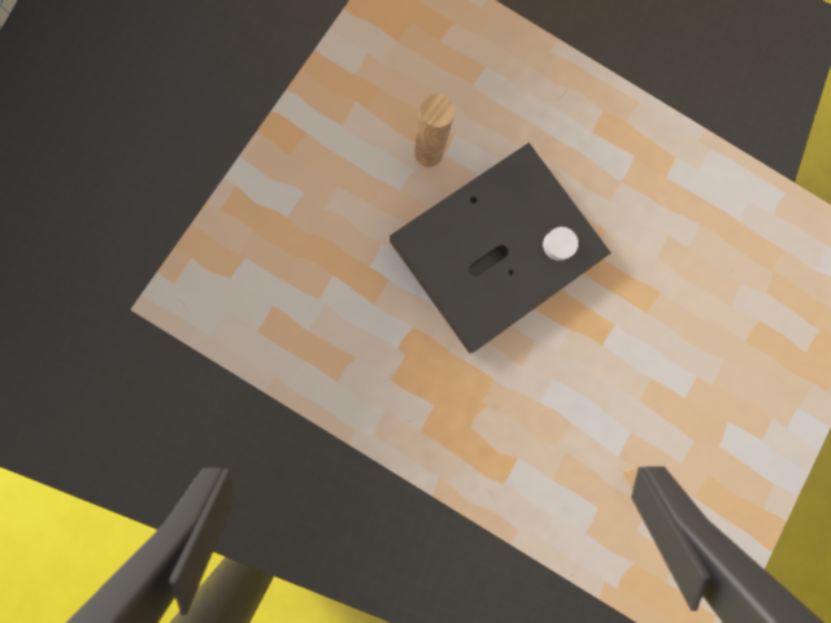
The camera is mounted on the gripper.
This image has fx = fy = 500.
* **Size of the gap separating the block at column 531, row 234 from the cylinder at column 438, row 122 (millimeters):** 36
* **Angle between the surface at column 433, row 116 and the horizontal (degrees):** 1
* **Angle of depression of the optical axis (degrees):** 82
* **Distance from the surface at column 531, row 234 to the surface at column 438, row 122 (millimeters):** 130
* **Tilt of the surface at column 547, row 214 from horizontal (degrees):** 0
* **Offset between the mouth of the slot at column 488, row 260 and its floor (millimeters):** 20
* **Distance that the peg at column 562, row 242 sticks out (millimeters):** 10
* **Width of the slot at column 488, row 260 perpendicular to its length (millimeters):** 12
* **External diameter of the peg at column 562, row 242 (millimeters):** 28
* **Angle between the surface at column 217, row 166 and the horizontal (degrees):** 0
